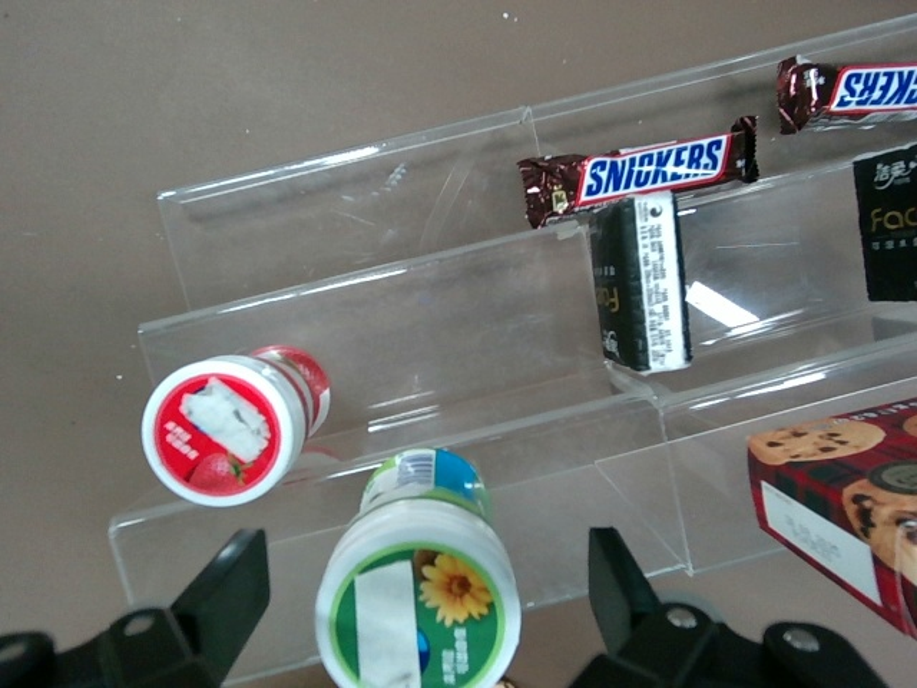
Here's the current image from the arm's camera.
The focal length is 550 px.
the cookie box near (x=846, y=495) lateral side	right
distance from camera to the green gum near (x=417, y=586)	14.2 cm
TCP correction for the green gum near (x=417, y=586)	0.2 cm left / 0.8 cm down
